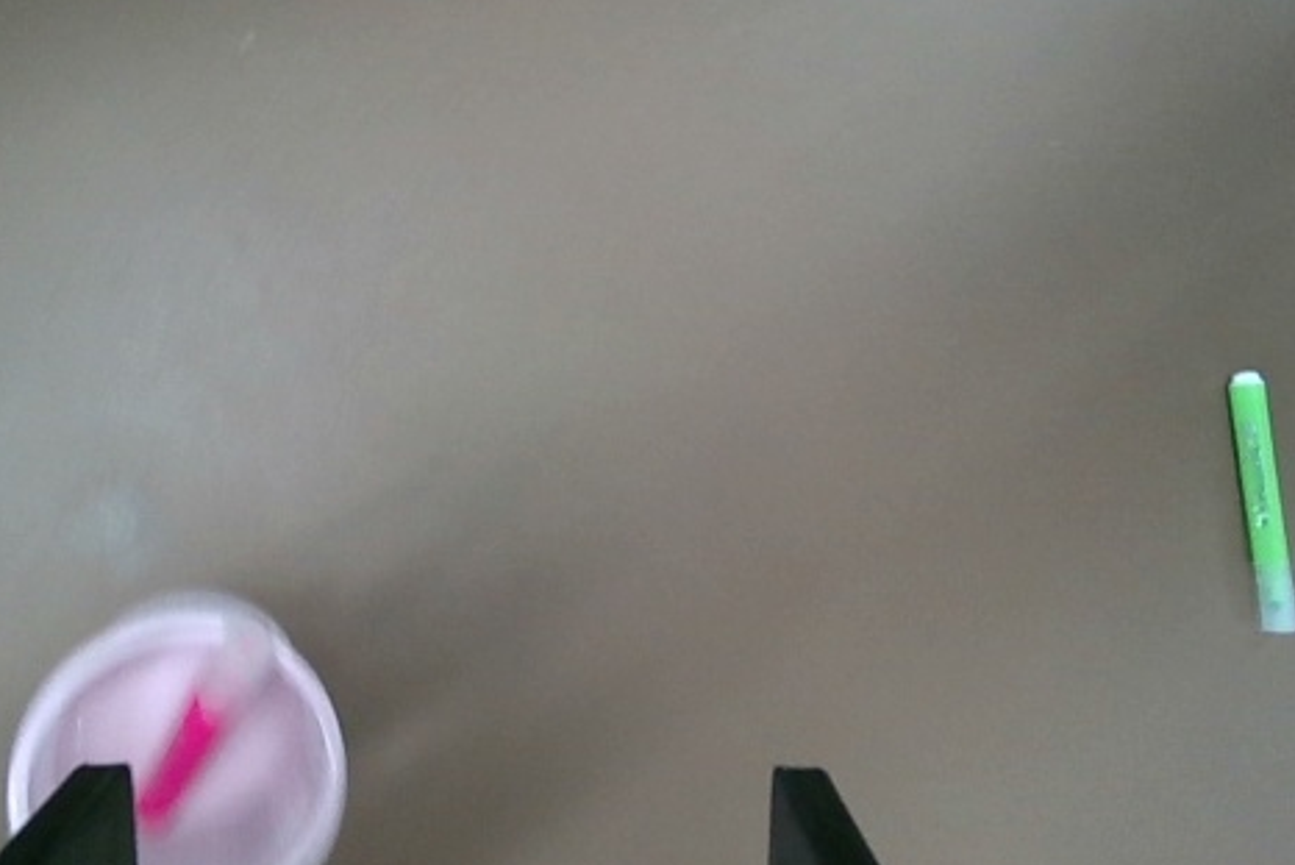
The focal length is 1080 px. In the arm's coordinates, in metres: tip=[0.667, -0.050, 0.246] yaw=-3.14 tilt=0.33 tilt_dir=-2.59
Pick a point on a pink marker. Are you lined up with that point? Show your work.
Pink marker: at (234, 674)
Going straight down, the gripper lands at: (315, 603)
Error right in the image ≈ -0.030 m
Error up in the image ≈ -0.017 m
Image right, in the arm's axes = (cos(yaw), sin(yaw)) = (cos(-3.14), sin(-3.14)) = (-1.000, -0.002)
Image up, in the arm's axes = (-sin(yaw), cos(yaw)) = (0.002, -1.000)
Move = error right × image right + error up × image up = -0.030 × (-1.000, -0.002) + (-0.017) × (0.002, -1.000) = (0.030, 0.017) m
New position = tip + move = (0.667, -0.050) + (0.030, 0.017) = (0.697, -0.033) m
Length of the move = √(0.030² + 0.017²) = 0.034 m
Lined up (within 0.02 m)? 0.034 ≥ 0.02, so no
